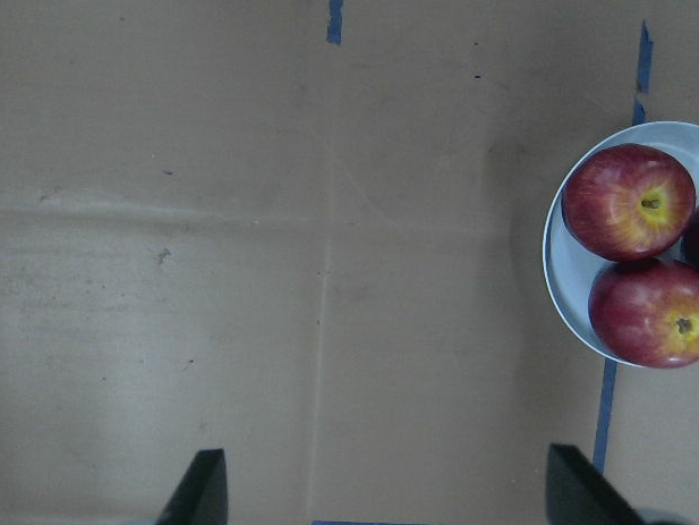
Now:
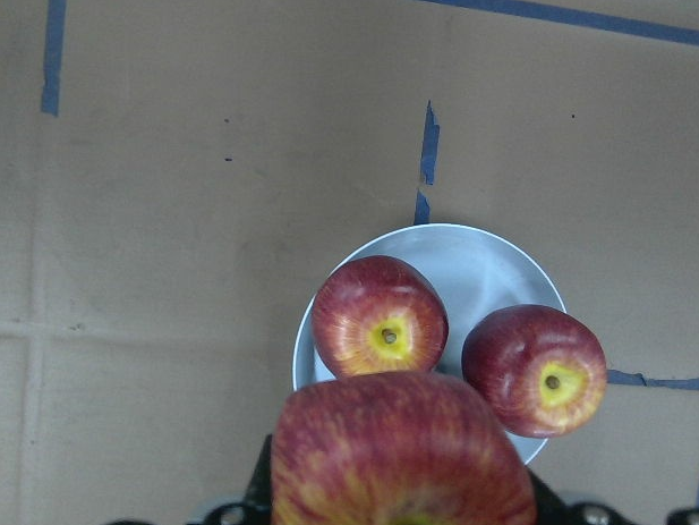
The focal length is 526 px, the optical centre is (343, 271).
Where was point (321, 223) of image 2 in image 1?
[554, 129]
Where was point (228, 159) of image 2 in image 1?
[477, 76]
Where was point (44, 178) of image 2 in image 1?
[331, 98]
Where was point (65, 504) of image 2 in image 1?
[343, 376]
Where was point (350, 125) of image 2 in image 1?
[579, 43]
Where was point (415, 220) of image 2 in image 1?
[634, 123]
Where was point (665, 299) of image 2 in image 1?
out of view
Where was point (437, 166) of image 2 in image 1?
[651, 76]
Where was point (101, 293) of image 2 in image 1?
[375, 194]
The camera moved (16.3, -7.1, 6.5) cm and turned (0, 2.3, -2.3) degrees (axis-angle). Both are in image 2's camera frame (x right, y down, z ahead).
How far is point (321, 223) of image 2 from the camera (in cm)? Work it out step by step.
In image 1: (554, 129)
Lens distortion: small
Without the rotation = (554, 129) rotated by (0, -2.3, 2.3) degrees = (535, 139)
Disparity in x = 535 - 321 = 214 px
Pixels from centre = 535 - 343 = 192 px
Depth = (focal length · move right - pixels from centre · move ahead) / disparity = (526 · 16.3 - 192 · 6.5) / 214 = (8573.8 - 1248) / 214 = 7325.8 / 214 = 34.2 cm
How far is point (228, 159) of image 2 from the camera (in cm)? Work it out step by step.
In image 1: (477, 76)
Lens distortion: small
Without the rotation = (477, 76) rotated by (0, -2.3, 2.3) degrees = (462, 83)
Disparity in x = 462 - 228 = 234 px
Pixels from centre = 462 - 343 = 119 px
Depth = (focal length · move right - pixels from centre · move ahead) / disparity = (526 · 16.3 - 119 · 6.5) / 234 = (8573.8 - 773.5) / 234 = 7800.3 / 234 = 33.3 cm
